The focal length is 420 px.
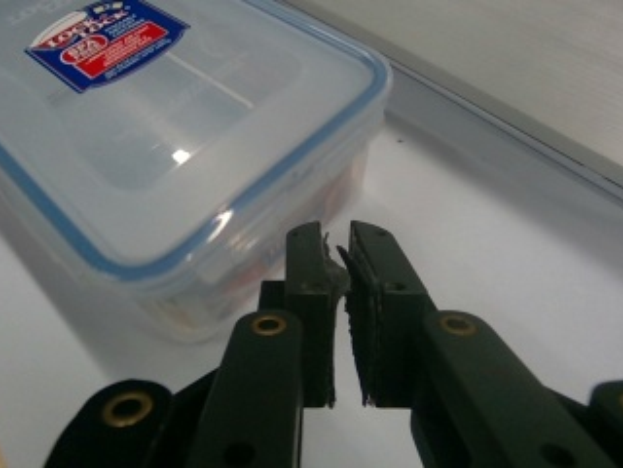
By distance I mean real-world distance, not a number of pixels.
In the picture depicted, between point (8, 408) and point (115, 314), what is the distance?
0.165 feet

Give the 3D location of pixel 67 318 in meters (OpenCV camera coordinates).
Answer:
(-0.104, 0.036, 0.177)

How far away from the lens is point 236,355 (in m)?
0.064

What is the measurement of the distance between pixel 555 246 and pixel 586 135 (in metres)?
0.059

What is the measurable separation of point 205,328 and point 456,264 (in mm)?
111

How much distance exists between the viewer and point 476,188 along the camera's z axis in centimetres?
20.7

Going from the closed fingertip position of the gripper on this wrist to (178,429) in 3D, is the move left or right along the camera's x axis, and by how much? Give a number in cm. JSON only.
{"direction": "left", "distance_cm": 2.3}

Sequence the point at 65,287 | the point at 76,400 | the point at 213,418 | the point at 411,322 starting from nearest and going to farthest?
the point at 213,418 < the point at 411,322 < the point at 76,400 < the point at 65,287

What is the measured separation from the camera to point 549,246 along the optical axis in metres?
0.190

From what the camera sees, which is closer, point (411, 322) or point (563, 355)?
point (411, 322)

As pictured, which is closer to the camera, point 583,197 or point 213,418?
point 213,418

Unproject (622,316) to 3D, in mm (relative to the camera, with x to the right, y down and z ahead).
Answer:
(124, 33, 172)

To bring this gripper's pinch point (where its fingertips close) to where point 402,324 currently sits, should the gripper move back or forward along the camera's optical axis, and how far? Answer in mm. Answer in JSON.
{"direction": "back", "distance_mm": 35}

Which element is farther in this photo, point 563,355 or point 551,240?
point 551,240

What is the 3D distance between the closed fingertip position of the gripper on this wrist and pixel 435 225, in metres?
0.099

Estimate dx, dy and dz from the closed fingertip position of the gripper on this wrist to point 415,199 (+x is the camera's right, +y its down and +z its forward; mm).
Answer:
(44, -23, 92)

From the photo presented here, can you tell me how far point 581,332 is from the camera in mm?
169

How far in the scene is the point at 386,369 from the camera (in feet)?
0.259

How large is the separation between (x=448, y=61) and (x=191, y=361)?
0.668 feet

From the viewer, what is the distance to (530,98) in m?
0.218

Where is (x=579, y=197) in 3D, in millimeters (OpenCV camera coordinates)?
(126, -17, 203)

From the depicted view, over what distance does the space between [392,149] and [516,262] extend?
0.269 feet

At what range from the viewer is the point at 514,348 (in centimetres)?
16.7

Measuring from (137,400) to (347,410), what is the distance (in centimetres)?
11.3

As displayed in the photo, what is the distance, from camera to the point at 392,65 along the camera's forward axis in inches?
10.02

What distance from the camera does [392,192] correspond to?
0.208 m

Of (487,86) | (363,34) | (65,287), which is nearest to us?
(65,287)
